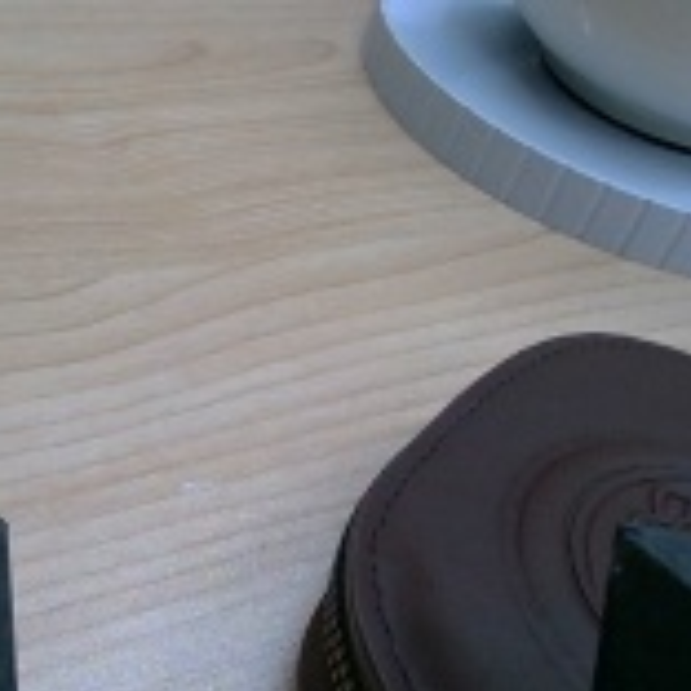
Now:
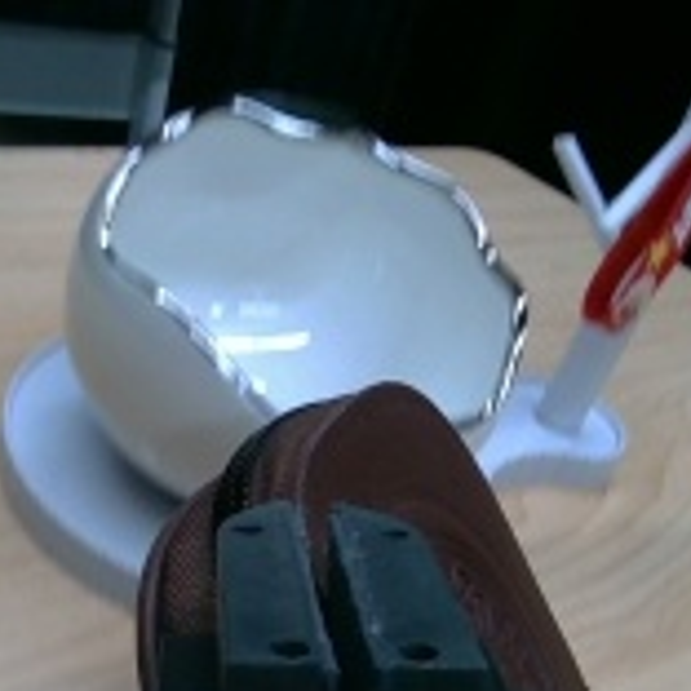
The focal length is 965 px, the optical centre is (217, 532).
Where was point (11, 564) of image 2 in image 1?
[405, 166]
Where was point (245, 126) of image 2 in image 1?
out of view
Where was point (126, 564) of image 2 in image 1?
[555, 161]
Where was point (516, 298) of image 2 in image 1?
out of view
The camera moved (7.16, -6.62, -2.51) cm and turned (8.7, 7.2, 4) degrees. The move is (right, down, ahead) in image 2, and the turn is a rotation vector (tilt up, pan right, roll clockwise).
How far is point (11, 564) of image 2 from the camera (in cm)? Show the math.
Same point in image 1: (405, 166)
Lens distortion: small
Without the rotation = (405, 166) rotated by (-8.7, -7.2, -4) degrees = (257, 322)
Disparity in x = 257 - 11 = 246 px
Pixels from centre = 257 - 217 = 40 px
Depth = (focal length × move right - pixels from centre × move ahead) / disparity = (965 × 7.16 - 40 × (-2.51)) / 246 = (6909.4 - (-100.4)) / 246 = 7009.8 / 246 = 28.5 cm
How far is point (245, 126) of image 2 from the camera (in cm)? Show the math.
Same point in image 1: out of view, so can't triangulate
Estimated depth ≈ 27.5 cm
